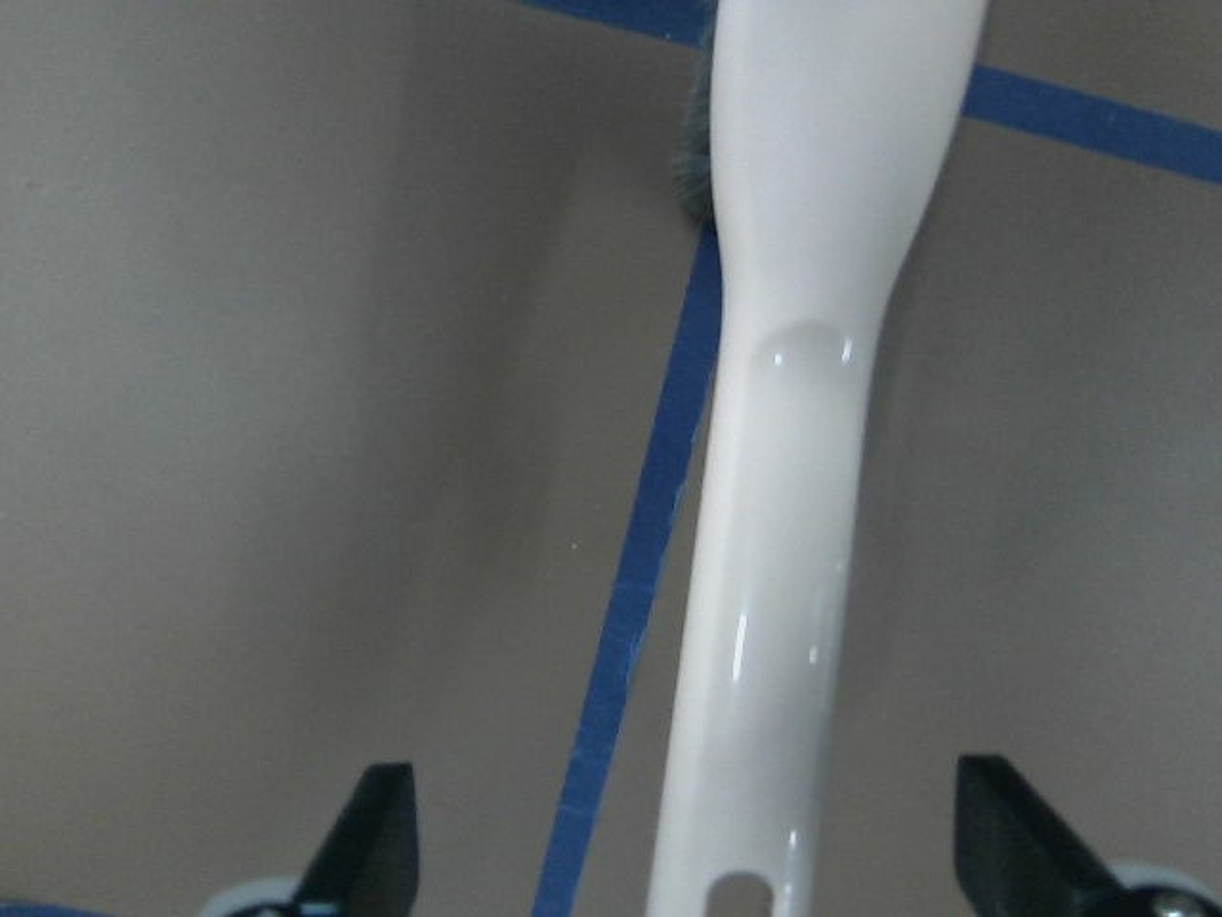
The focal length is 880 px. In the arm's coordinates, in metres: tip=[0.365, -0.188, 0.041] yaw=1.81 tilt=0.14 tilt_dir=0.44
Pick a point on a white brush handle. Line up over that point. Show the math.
White brush handle: pixel (837, 94)
Going straight down, the gripper lands at: (682, 784)
Gap right in the picture ~ 0.022 m
Gap up in the picture ~ 0.116 m
Picture right, in the arm's axes = (cos(yaw), sin(yaw)) = (cos(1.81), sin(1.81)) = (-0.237, 0.972)
Picture up, in the arm's axes = (-sin(yaw), cos(yaw)) = (-0.972, -0.237)
Move = gap right * picture right + gap up * picture up = 0.022 * (-0.237, 0.972) + 0.116 * (-0.972, -0.237) = (-0.118, -0.006) m
Goal = tip + move = (0.365, -0.188) + (-0.118, -0.006) = (0.247, -0.194) m
Distance to move = sqrt((-0.118)**2 + (-0.006)**2) = 0.118 m
Lined up to begin with (within 0.02 m)? 0.118 >= 0.02, so no
